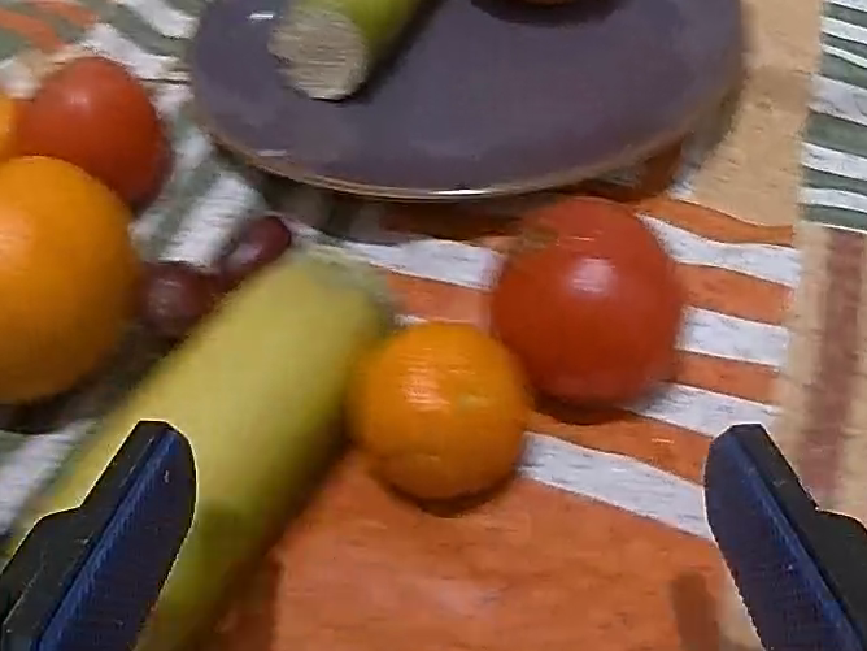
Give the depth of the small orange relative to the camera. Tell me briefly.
Depth: 16 cm.
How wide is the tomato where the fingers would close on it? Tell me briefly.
Roughly 4 cm.
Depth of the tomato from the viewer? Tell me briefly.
16 cm.
